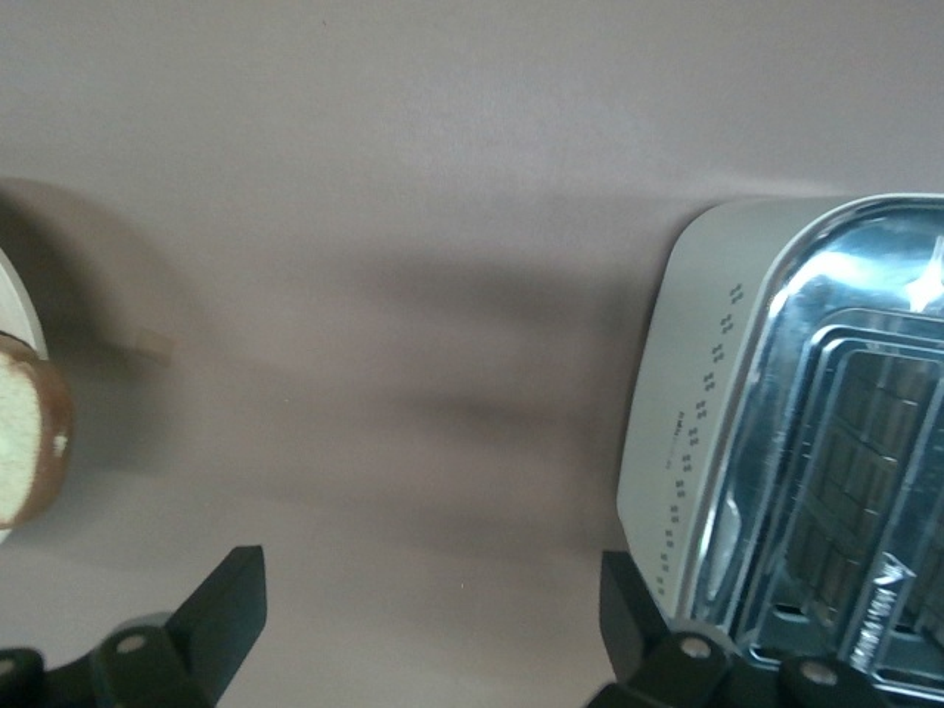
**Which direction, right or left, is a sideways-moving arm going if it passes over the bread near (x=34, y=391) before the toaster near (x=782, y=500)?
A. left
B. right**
B.

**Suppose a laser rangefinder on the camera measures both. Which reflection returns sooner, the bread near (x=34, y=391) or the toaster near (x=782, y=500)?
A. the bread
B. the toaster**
B.

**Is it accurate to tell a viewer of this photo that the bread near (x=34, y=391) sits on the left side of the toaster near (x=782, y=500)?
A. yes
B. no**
A.

